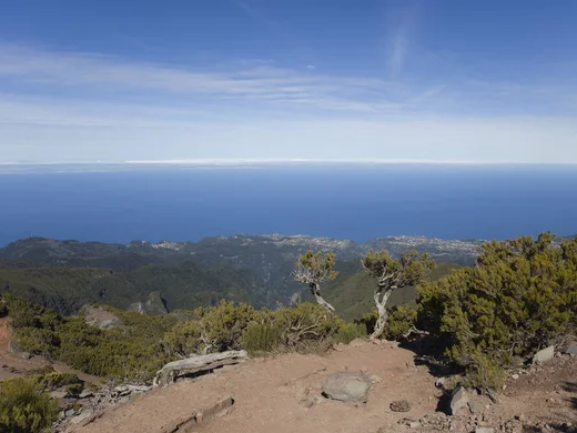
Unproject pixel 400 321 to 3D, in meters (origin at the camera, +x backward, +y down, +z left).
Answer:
(-14.69, 4.14, -4.40)

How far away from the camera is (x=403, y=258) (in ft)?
48.9

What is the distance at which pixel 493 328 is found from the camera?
29.6 feet

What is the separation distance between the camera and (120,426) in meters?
7.46

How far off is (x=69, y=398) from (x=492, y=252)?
17082 millimetres

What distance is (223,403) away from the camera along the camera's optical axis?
26.8 feet

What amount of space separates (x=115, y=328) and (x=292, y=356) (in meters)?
33.1

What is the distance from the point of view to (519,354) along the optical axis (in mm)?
9098

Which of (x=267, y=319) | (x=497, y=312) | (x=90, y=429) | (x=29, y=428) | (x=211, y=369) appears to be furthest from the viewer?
(x=267, y=319)

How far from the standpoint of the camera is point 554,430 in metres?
5.33

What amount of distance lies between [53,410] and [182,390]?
284 cm

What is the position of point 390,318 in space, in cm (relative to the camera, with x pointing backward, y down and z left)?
(-1491, 406, -406)

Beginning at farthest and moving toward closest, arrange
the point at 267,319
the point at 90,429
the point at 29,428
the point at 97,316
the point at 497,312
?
the point at 97,316 > the point at 267,319 > the point at 497,312 > the point at 90,429 > the point at 29,428

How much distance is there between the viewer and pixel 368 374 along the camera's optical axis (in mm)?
10104

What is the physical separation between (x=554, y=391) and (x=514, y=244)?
934 cm

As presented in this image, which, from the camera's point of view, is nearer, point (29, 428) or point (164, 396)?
point (29, 428)

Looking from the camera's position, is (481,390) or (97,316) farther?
(97,316)

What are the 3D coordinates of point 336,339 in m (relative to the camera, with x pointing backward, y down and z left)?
(-13.63, 4.46, -1.76)

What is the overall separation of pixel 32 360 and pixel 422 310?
2109cm

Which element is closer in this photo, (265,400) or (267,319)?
(265,400)

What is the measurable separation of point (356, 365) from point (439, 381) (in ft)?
8.84

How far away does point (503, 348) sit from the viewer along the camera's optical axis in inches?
346

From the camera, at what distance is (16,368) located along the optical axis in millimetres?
19501
